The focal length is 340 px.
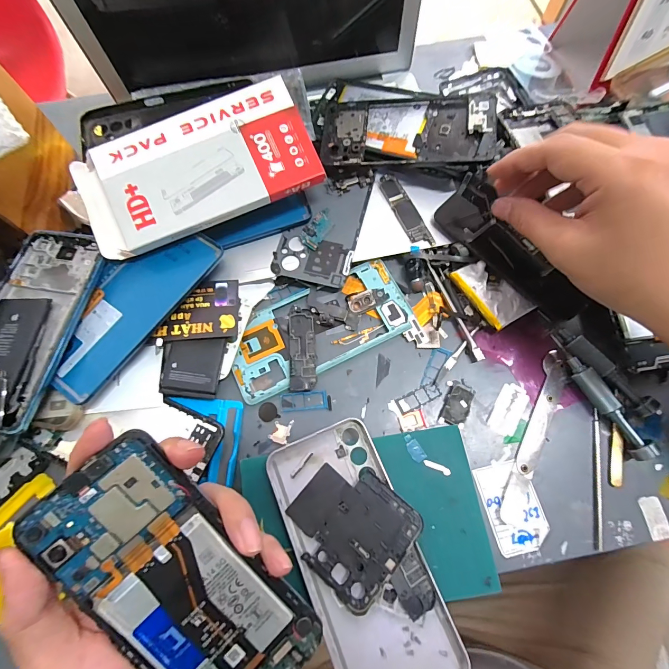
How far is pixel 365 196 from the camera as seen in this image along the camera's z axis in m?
0.326

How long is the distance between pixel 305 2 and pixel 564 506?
22.71 inches

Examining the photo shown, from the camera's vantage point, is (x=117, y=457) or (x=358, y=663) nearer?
(x=117, y=457)

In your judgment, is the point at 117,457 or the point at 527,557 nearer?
the point at 117,457

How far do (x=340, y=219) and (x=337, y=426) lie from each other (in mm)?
190

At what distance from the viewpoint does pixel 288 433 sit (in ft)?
0.887

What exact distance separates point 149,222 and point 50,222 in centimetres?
12.2

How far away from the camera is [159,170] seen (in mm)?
280

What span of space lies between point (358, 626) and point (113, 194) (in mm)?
366

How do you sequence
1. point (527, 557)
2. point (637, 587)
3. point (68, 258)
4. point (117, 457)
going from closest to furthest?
point (117, 457) < point (527, 557) < point (68, 258) < point (637, 587)

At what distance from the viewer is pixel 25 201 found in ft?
0.956

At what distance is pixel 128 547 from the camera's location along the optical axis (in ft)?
0.570

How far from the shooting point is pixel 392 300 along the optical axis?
298 millimetres

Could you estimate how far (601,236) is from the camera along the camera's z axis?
19.2cm

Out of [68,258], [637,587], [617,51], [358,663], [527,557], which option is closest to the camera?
[358,663]

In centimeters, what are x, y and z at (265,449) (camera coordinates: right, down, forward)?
(-5.5, 9.2, 26.8)

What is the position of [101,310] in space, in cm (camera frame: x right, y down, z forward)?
(-19.2, -1.9, 27.8)

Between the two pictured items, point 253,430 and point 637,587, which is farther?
point 637,587

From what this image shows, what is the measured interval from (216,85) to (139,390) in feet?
0.995

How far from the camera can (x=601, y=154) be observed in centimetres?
18.8

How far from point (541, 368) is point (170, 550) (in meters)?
0.291

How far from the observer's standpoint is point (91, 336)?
0.270 m

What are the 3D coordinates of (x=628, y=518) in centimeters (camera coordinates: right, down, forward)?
(21.3, 13.3, 24.4)
